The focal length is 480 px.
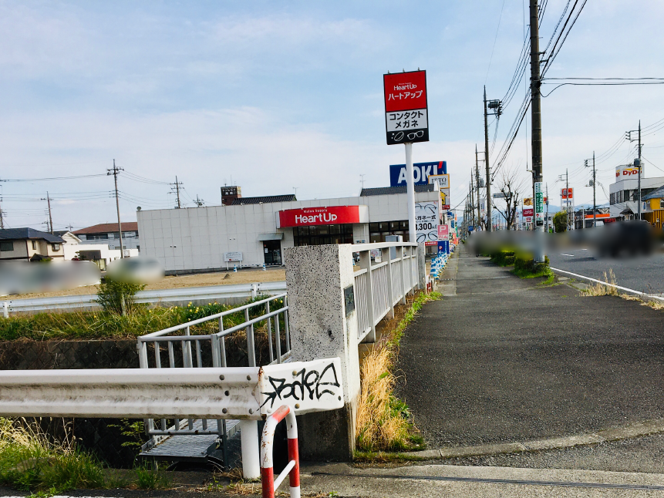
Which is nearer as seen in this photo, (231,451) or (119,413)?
(119,413)

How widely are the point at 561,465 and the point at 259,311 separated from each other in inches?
264

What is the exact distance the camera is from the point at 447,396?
487 centimetres

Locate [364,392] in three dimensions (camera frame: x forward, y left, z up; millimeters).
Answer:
(4159, -284, -1247)

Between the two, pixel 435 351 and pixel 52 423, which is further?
pixel 52 423

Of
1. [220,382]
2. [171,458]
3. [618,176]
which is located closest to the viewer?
[220,382]

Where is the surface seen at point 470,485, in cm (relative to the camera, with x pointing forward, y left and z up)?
(317, -92, -157)

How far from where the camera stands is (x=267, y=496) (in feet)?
8.30

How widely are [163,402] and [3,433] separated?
3.08m

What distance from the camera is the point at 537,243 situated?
6675mm

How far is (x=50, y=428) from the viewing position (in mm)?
8352

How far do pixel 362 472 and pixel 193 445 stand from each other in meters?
1.78

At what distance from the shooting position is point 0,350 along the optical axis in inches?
363

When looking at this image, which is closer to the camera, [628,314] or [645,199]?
[628,314]

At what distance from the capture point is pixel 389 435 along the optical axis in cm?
379

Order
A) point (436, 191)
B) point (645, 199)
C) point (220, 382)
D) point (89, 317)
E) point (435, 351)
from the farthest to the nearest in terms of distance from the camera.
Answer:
point (436, 191) > point (645, 199) > point (89, 317) > point (435, 351) > point (220, 382)

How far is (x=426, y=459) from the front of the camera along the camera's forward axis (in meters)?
3.64

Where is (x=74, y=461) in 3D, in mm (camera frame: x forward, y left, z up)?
(3590, 1898, -1569)

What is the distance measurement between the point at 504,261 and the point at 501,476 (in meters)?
24.7

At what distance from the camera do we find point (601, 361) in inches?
223

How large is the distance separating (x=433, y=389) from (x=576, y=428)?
1447 millimetres

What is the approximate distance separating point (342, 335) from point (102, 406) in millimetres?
1770

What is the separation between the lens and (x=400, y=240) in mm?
9869
